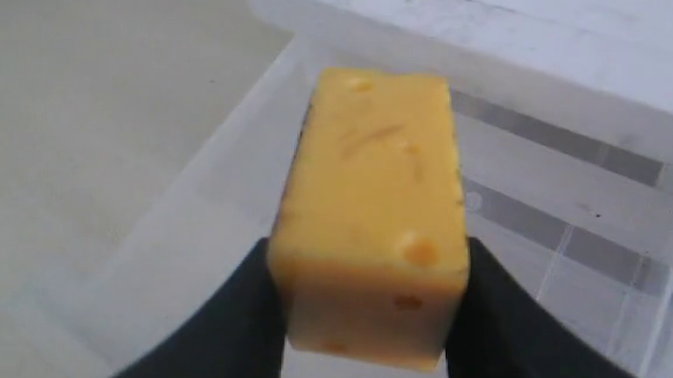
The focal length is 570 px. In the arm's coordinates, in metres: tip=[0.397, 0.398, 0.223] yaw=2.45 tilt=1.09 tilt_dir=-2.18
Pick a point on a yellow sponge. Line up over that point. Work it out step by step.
Yellow sponge: pixel (371, 209)
Spot straight below the gripper: (368, 279)
Error right in the image ≈ 0.004 m
Error up in the image ≈ 0.000 m
Image right, in the arm's axes = (cos(yaw), sin(yaw)) = (cos(2.45), sin(2.45)) = (-0.770, 0.638)
Image up, in the arm's axes = (-sin(yaw), cos(yaw)) = (-0.638, -0.770)
Move = error right * image right + error up * image up = 0.004 * (-0.770, 0.638) + 0.000 * (-0.638, -0.770) = (-0.003, 0.003) m
Goal = tip + move = (0.397, 0.398) + (-0.003, 0.003) = (0.394, 0.401) m
Length of the move = sqrt((-0.003)^2 + 0.003^2) = 0.004 m
Lined up before the move (within 0.02 m)? 0.004 < 0.02, so yes
